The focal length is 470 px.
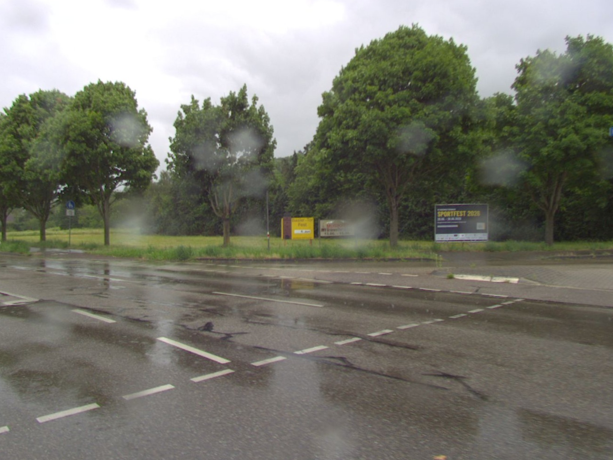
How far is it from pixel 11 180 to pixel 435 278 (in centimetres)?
3257

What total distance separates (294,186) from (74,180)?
25.2m

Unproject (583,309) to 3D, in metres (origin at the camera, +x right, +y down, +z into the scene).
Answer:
(4.85, 1.36, 8.99)

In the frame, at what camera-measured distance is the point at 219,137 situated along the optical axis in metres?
25.7

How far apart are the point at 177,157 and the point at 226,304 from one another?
871 cm

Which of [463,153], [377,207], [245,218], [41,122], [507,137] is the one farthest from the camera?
[245,218]

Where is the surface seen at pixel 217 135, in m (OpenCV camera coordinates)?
(-5.36, -5.49, 27.64)

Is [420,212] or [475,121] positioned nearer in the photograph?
[475,121]

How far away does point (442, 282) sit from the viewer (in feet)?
41.2

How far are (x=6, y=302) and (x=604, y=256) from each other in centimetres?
2405

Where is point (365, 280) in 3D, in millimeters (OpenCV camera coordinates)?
(1581, 1376, 13341)

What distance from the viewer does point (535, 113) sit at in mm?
26913

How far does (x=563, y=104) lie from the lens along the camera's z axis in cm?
2642

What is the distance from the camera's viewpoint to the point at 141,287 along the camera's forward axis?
1135cm

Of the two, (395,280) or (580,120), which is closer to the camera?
(395,280)

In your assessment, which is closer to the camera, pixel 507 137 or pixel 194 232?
pixel 507 137

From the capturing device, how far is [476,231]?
2911 cm

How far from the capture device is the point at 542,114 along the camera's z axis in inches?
1038

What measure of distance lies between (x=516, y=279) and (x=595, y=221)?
30895mm

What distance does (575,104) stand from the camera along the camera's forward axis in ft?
83.9

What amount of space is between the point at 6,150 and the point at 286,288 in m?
22.5

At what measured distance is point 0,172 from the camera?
3185 centimetres

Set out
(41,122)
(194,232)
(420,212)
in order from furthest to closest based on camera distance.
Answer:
(194,232) → (420,212) → (41,122)
